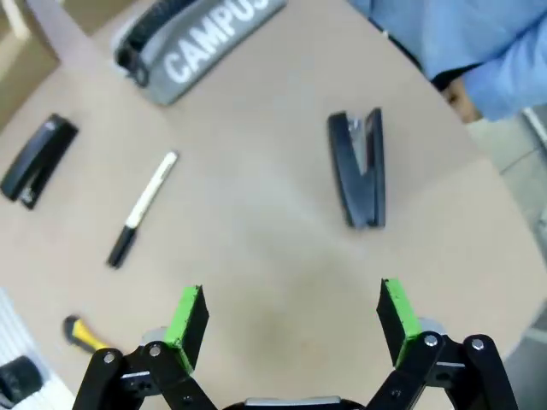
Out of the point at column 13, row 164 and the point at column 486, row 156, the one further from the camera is the point at column 486, row 156.
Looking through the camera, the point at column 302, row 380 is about thirty centimetres away.
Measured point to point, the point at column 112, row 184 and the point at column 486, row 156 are forty-five centimetres apart.
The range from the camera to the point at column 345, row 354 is thirty centimetres.
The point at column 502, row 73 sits twenty-seven centimetres from the camera.
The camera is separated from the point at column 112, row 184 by thirty-one centimetres.
